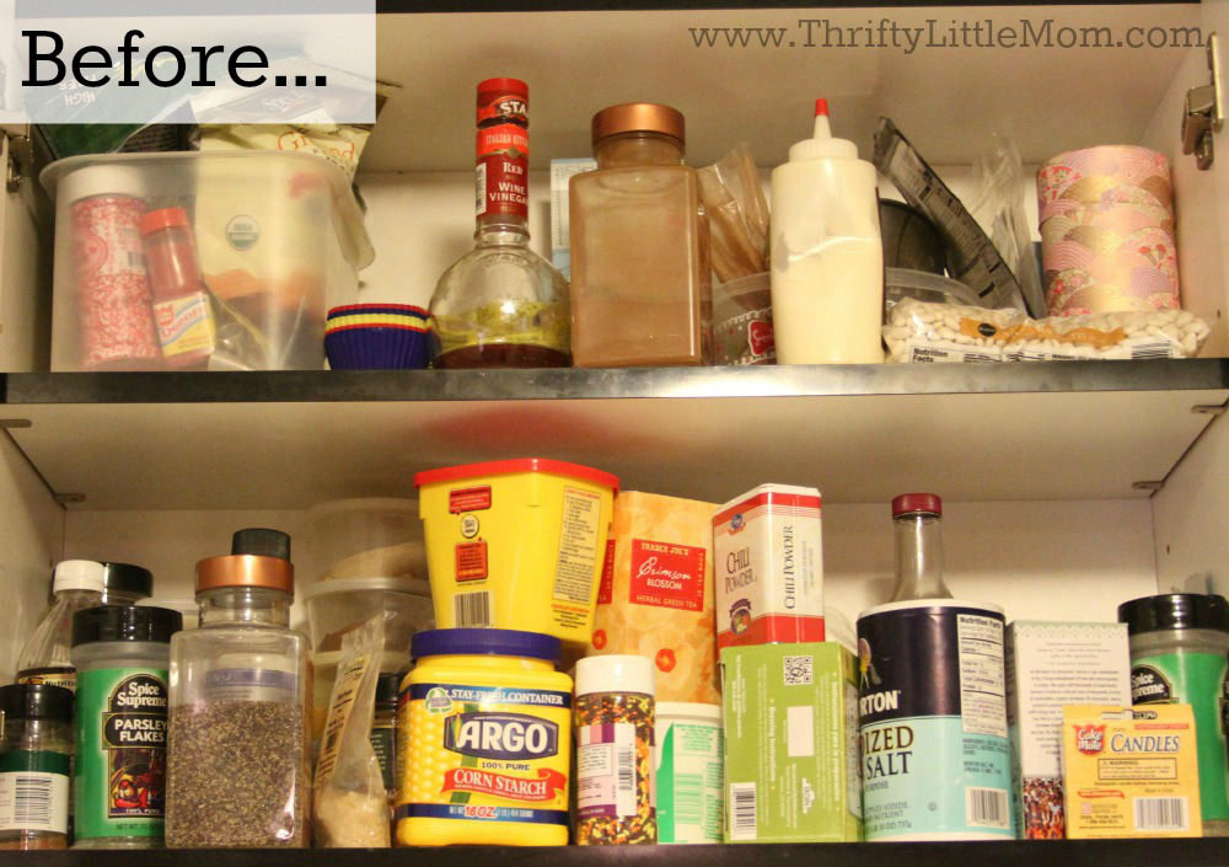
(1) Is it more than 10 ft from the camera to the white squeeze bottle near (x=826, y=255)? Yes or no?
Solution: No
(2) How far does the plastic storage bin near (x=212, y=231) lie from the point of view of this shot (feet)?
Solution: Somewhere near 4.8 ft.
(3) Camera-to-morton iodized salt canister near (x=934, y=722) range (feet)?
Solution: Roughly 4.4 ft from the viewpoint.
